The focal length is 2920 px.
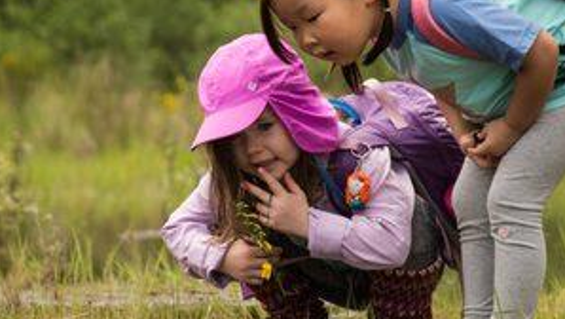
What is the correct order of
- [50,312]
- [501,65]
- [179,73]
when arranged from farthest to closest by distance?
1. [179,73]
2. [50,312]
3. [501,65]

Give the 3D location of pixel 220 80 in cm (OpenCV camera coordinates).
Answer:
(-18, -23, 857)

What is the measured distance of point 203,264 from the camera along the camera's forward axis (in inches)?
345

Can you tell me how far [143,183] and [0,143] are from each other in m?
3.11

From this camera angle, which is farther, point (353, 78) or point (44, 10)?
point (44, 10)

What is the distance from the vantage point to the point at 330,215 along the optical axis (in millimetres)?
8564

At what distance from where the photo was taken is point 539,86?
7935mm

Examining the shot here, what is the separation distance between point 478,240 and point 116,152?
569 inches

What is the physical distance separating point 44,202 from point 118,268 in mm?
5135

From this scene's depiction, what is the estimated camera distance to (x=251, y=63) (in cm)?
857

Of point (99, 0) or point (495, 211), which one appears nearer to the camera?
point (495, 211)

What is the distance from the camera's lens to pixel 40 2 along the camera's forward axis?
138ft

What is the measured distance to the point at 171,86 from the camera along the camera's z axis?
1253 inches

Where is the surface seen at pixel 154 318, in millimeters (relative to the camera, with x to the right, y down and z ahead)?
(-432, 534, 9835)

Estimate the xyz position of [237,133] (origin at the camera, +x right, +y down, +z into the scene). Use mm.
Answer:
(-133, -77, 8720)

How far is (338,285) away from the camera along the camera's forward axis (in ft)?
30.3

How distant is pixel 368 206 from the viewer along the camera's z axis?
8691mm

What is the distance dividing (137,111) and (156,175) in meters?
3.87

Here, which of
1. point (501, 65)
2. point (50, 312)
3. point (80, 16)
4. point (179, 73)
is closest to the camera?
point (501, 65)

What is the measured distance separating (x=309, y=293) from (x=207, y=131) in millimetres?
1078

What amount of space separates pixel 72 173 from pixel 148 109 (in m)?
3.90

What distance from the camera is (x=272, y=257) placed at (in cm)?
876
